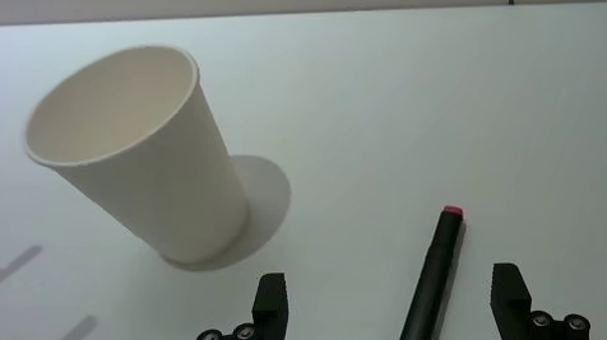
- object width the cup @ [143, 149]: 8 centimeters
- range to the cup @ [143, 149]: 23 centimeters
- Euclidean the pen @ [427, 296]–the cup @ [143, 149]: 16 centimeters
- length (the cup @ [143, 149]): 13 centimeters
